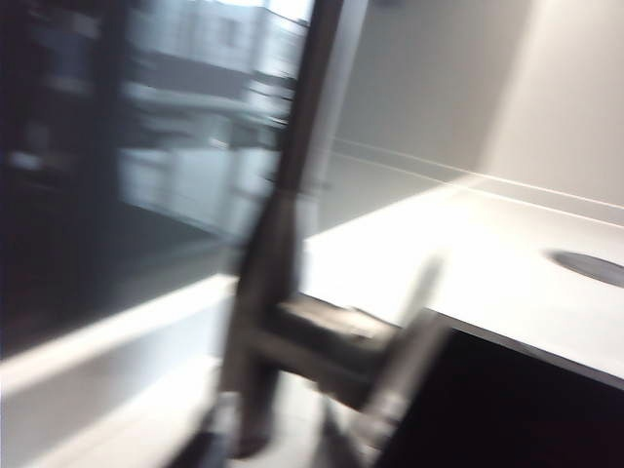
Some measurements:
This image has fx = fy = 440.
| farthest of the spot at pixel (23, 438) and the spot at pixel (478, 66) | spot at pixel (478, 66) |
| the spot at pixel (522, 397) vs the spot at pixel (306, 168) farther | spot at pixel (522, 397) |
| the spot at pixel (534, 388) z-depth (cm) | 36.1 |
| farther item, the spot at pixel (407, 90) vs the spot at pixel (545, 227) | spot at pixel (407, 90) |
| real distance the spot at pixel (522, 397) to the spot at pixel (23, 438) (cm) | 32.9 |
